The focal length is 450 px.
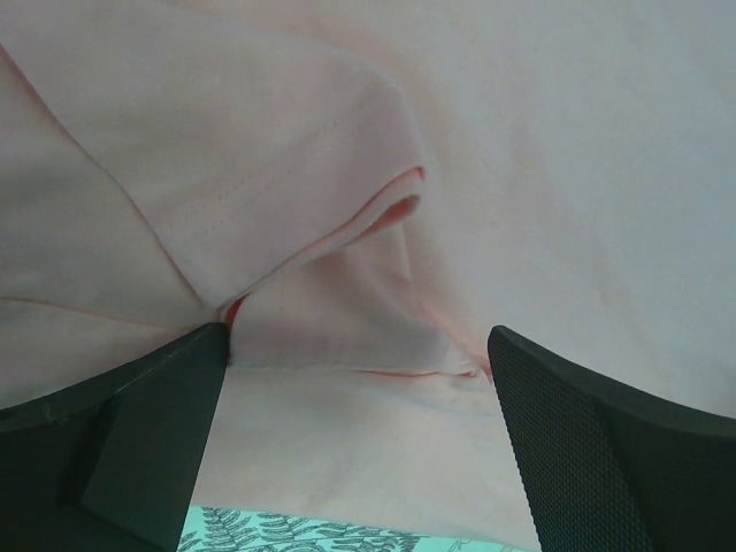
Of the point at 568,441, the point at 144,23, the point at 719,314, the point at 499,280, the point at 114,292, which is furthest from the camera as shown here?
the point at 719,314

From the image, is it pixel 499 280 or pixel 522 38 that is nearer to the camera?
pixel 522 38

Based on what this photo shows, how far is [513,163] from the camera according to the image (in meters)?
0.171

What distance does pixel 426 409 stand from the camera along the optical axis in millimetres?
201

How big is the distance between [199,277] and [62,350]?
0.153 ft

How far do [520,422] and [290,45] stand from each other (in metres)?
0.124

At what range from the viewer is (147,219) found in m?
0.133

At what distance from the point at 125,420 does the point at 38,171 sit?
7.6cm

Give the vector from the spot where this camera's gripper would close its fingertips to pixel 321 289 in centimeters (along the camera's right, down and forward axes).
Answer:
(-1.2, -1.5, 1.3)

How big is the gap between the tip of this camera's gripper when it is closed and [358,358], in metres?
0.026

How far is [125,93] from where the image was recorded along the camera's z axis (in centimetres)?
12.0

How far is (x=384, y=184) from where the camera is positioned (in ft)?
0.496

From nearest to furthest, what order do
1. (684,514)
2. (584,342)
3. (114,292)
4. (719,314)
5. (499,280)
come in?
(684,514), (114,292), (499,280), (584,342), (719,314)

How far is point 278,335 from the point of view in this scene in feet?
0.516

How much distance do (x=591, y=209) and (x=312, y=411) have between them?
0.146 meters

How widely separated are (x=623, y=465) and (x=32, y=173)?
5.90 inches

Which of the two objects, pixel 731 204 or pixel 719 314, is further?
pixel 719 314

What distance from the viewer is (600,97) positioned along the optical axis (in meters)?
0.174

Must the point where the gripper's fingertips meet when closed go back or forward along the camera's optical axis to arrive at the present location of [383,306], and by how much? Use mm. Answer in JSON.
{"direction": "forward", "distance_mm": 20}

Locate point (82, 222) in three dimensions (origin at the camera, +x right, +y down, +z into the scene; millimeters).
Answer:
(-79, -16, 128)

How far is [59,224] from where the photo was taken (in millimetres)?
126

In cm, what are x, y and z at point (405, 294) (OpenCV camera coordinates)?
(1.8, 0.6, 17.5)

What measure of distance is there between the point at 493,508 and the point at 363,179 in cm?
20.1

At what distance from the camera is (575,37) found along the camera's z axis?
0.529 ft

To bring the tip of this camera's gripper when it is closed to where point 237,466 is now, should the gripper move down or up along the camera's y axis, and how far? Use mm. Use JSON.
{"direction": "down", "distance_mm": 55}

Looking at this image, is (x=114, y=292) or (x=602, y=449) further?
(x=114, y=292)

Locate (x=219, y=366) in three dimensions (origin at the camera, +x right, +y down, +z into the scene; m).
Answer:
(-0.044, 0.027, 0.143)
